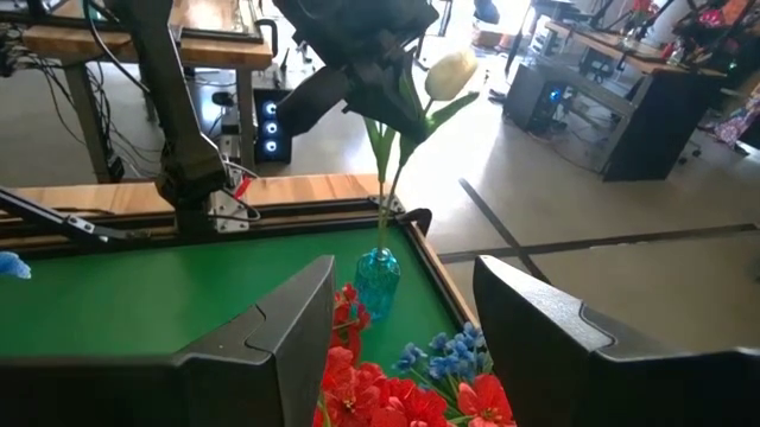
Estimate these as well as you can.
<question>Exercise: find the lateral displacement from the fingertips to the small blue vase near (378,282). (Unit: centimeters) No need to be exact. Return JSON. Use signs: + is left.</question>
<answer>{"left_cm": 1}</answer>
<question>how far ahead of the gripper tips is the small blue vase near (378,282) along its axis
(Unit: centimeters) No need to be exact. Return JSON.</question>
<answer>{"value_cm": 37}</answer>
<question>In the gripper's own coordinates, how far up or down is the small blue vase near (378,282) from its approach axis, in centimeters? No need to be exact. Return JSON. Use signs: + is down.</question>
<answer>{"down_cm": 23}</answer>
